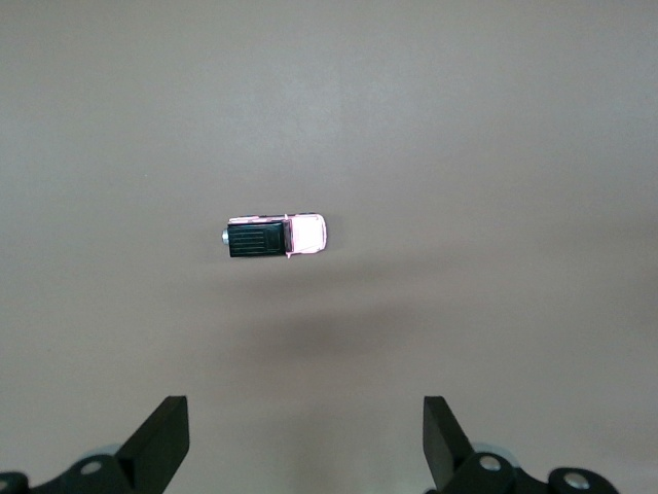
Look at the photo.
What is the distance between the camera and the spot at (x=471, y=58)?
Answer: about 50.3 centimeters
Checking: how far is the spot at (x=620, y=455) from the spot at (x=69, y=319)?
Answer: about 85.3 centimeters
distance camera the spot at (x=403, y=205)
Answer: about 53.8 centimeters
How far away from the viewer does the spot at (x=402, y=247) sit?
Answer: about 54.9 centimeters
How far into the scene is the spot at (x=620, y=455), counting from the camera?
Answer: about 61.6 centimeters
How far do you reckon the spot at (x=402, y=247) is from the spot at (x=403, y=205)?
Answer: about 5.8 centimeters
